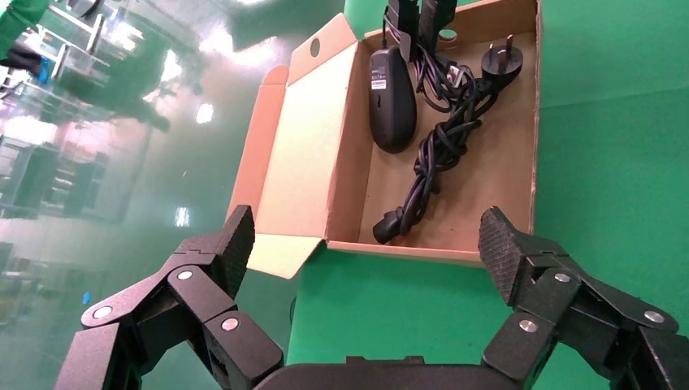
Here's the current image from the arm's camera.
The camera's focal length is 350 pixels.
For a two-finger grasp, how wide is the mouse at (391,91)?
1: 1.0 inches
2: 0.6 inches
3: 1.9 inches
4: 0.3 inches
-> 3: 1.9 inches
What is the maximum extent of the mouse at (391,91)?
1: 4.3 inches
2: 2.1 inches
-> 1: 4.3 inches
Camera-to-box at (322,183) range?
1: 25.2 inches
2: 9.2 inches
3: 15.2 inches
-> 3: 15.2 inches
